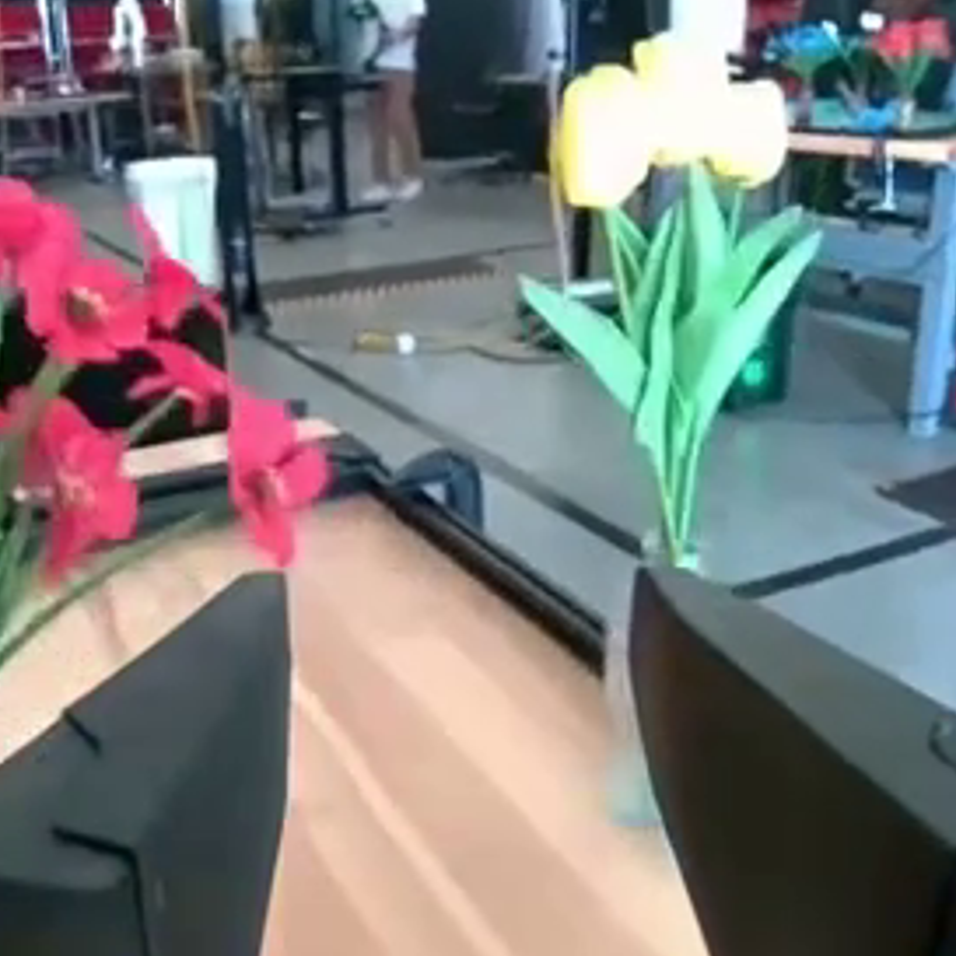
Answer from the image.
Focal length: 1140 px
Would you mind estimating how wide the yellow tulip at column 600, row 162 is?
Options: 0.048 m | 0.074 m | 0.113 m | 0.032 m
0.032 m
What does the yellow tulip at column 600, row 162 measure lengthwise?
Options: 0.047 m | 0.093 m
0.047 m
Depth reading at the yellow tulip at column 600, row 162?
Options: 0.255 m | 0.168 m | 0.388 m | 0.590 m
0.388 m
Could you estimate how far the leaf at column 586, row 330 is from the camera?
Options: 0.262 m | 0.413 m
0.413 m
